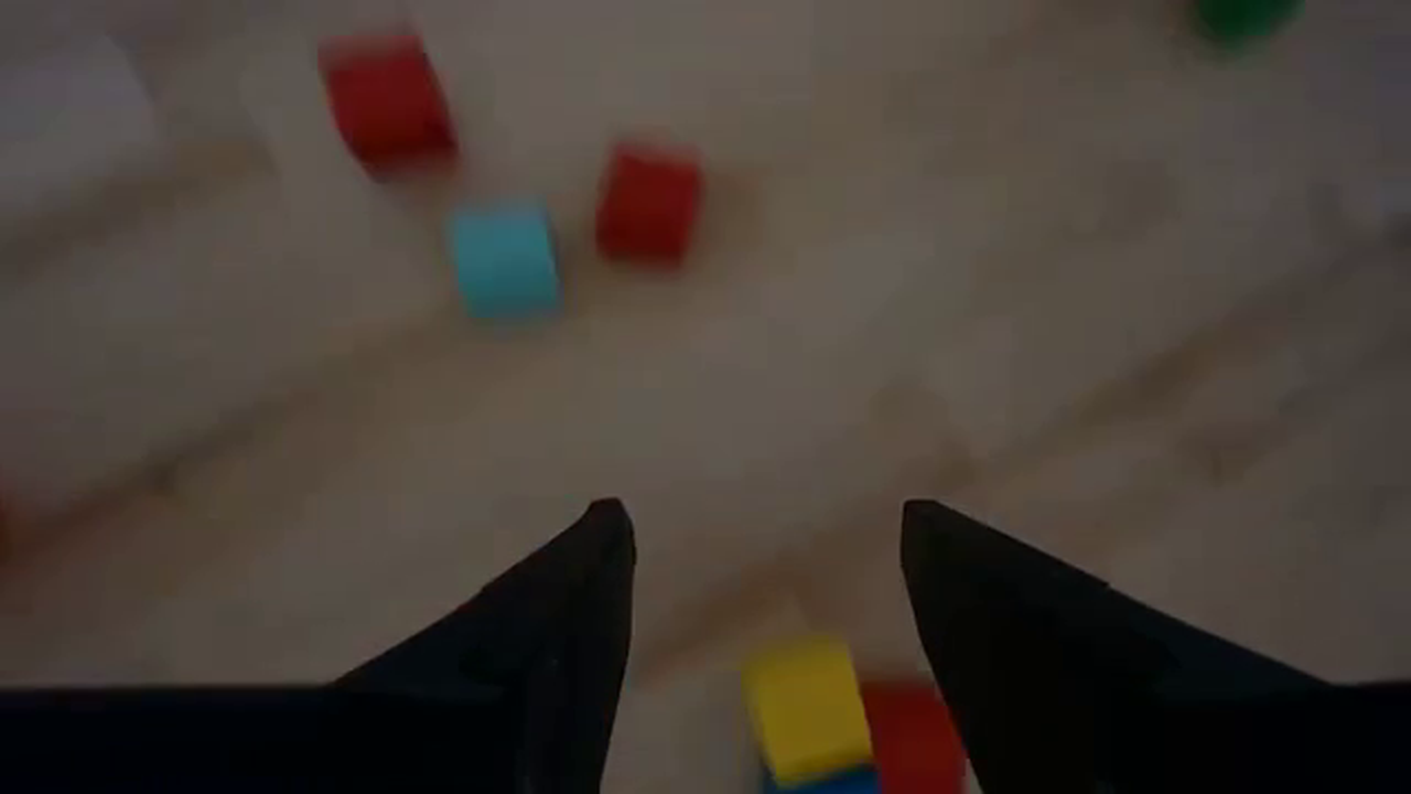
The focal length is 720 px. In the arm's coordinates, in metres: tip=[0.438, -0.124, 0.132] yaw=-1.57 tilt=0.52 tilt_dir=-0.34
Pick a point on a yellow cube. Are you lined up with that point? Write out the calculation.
Yellow cube: pixel (801, 680)
Where the gripper would land: (669, 515)
Gap right in the picture ≈ 0.034 m
Gap up in the picture ≈ -0.047 m
Picture right, in the arm's axes = (cos(yaw), sin(yaw)) = (cos(-1.57), sin(-1.57)) = (0.001, -1.000)
Picture up, in the arm's axes = (-sin(yaw), cos(yaw)) = (1.000, 0.001)
Move = gap right × picture right + gap up × picture up = 0.034 × (0.001, -1.000) + (-0.047) × (1.000, 0.001) = (-0.047, -0.034) m
New position = tip + move = (0.438, -0.124) + (-0.047, -0.034) = (0.391, -0.158) m
Length of the move = √((-0.047)² + (-0.034)²) = 0.058 m
Lined up (within 0.02 m)? 0.058 ≥ 0.02, so no
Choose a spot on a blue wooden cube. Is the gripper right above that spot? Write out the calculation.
Blue wooden cube: pixel (501, 245)
Where the gripper would land: (669, 515)
Gap right in the picture ≈ -0.056 m
Gap up in the picture ≈ 0.083 m
Picture right, in the arm's axes = (cos(yaw), sin(yaw)) = (cos(-1.57), sin(-1.57)) = (0.001, -1.000)
Picture up, in the arm's axes = (-sin(yaw), cos(yaw)) = (1.000, 0.001)
Move = gap right × picture right + gap up × picture up = -0.056 × (0.001, -1.000) + 0.083 × (1.000, 0.001) = (0.083, 0.056) m
New position = tip + move = (0.438, -0.124) + (0.083, 0.056) = (0.521, -0.068) m
Length of the move = √(0.083² + 0.056²) = 0.100 m
Lined up (within 0.02 m)? 0.100 ≥ 0.02, so no
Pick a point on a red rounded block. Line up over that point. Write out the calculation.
Red rounded block: pixel (918, 753)
Where the gripper would land: (669, 515)
Gap right in the picture ≈ 0.074 m
Gap up in the picture ≈ -0.073 m
Picture right, in the arm's axes = (cos(yaw), sin(yaw)) = (cos(-1.57), sin(-1.57)) = (0.001, -1.000)
Picture up, in the arm's axes = (-sin(yaw), cos(yaw)) = (1.000, 0.001)
Move = gap right × picture right + gap up × picture up = 0.074 × (0.001, -1.000) + (-0.073) × (1.000, 0.001) = (-0.073, -0.074) m
New position = tip + move = (0.438, -0.124) + (-0.073, -0.074) = (0.365, -0.198) m
Length of the move = √((-0.073)² + (-0.074)²) = 0.104 m
Lined up already (within 0.02 m)? 0.104 ≥ 0.02, so no
